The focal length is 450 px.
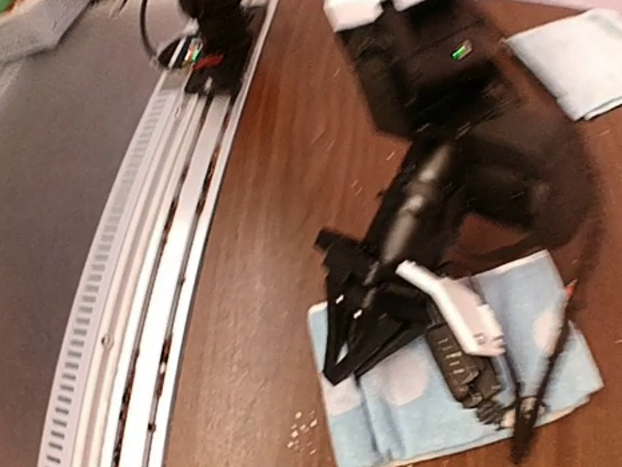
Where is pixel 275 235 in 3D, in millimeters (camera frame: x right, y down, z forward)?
(-31, 2, 404)

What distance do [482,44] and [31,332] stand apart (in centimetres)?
45.8

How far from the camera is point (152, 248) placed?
0.414 metres

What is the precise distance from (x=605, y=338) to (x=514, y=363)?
0.093 metres

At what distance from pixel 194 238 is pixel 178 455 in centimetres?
19.6

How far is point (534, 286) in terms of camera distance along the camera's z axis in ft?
1.082

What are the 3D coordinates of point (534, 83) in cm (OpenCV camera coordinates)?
(25.4, -17.8, 46.0)

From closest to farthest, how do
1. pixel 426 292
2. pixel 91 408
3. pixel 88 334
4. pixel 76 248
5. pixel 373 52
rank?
1. pixel 373 52
2. pixel 426 292
3. pixel 91 408
4. pixel 88 334
5. pixel 76 248

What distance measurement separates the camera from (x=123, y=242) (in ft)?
1.387

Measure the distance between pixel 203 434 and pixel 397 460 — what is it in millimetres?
150

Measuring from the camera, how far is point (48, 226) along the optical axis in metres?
0.449

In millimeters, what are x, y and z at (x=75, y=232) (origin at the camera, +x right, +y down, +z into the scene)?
(-250, -4, 438)

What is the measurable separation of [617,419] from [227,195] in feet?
1.320

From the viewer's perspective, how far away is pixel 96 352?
1.204 ft

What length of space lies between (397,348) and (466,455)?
9.8cm

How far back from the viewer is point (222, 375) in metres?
0.347

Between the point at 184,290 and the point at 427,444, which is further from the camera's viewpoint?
the point at 184,290

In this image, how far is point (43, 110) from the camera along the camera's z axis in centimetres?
56.1

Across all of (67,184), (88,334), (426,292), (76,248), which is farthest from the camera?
(67,184)

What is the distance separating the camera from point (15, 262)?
1.420ft

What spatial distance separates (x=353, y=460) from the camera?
0.292m

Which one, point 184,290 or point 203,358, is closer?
point 203,358

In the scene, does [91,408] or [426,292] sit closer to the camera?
[426,292]
